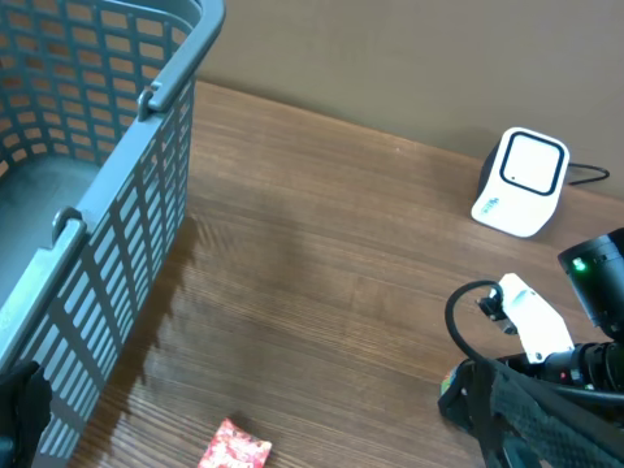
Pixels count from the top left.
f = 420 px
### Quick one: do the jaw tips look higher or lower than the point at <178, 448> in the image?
higher

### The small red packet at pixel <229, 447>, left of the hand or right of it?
left

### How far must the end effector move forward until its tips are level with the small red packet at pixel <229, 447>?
about 18.1 centimeters

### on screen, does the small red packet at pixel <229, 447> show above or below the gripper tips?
below

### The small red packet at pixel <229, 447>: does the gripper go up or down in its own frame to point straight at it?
down

